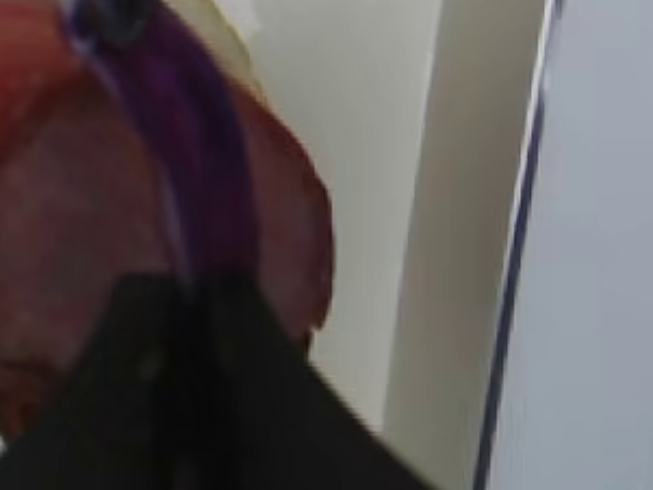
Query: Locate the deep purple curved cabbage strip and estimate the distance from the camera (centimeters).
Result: (178, 122), 12.2 cm
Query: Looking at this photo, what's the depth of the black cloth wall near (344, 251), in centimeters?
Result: I can't answer that: there isn't a black cloth wall in the photo.
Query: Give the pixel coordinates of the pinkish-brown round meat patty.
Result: (57, 235)
